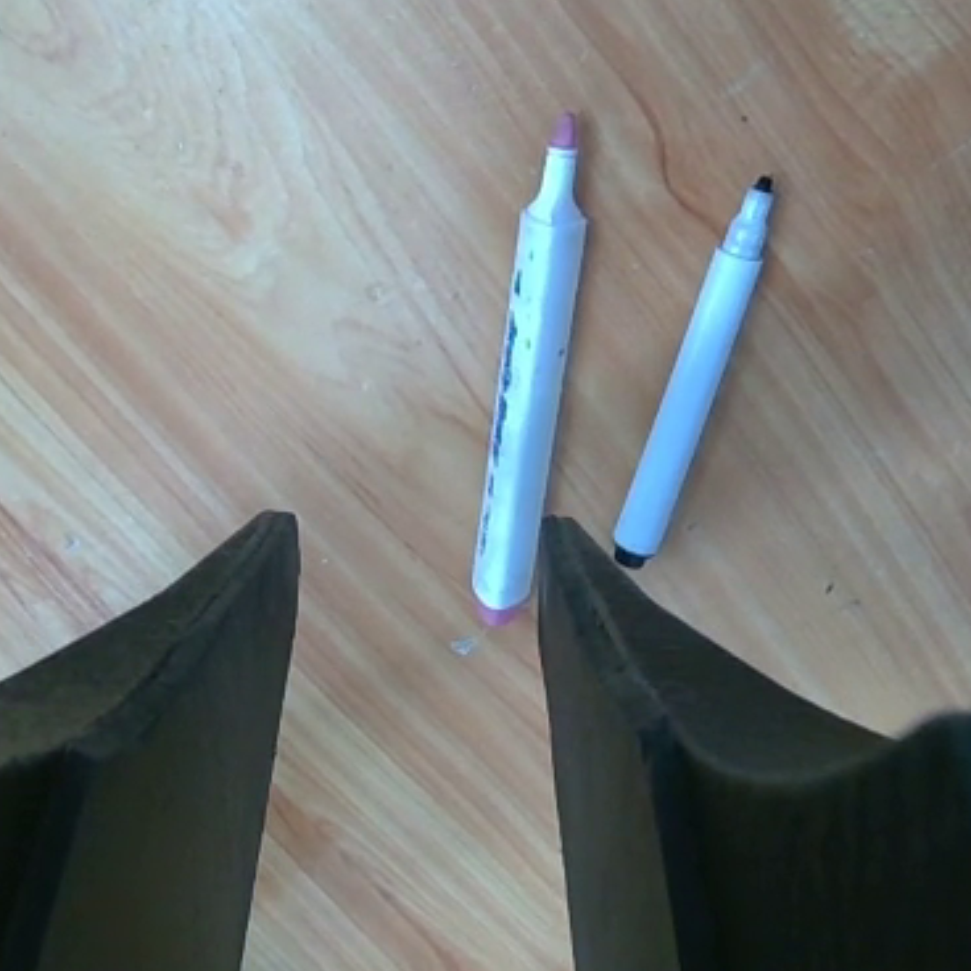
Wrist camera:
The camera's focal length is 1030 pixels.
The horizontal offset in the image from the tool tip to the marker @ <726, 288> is 5.7 centimeters to the right.
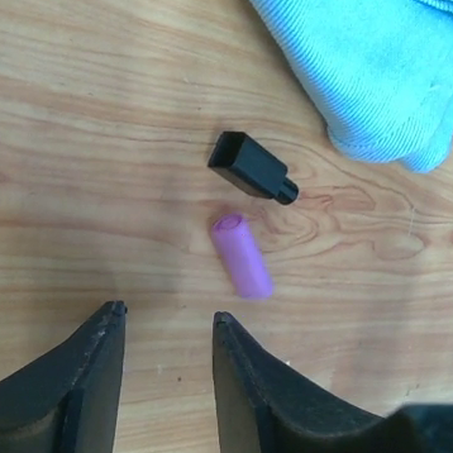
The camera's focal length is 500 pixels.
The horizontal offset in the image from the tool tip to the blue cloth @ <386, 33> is 6.9 centimeters to the right.
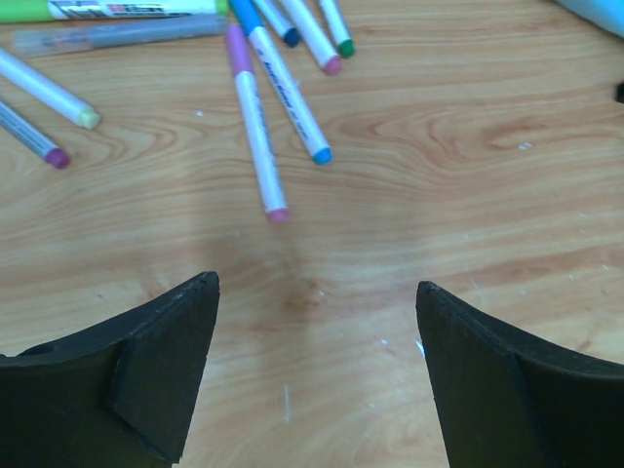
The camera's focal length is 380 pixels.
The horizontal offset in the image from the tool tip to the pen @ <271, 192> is 2.9 centimeters to the left.
